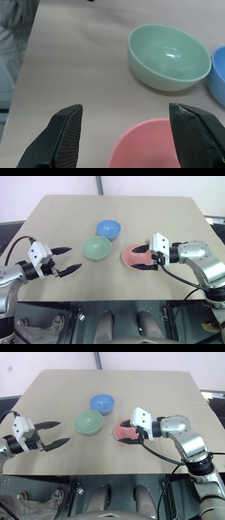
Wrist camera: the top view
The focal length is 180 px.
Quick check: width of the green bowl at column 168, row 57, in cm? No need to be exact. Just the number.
13
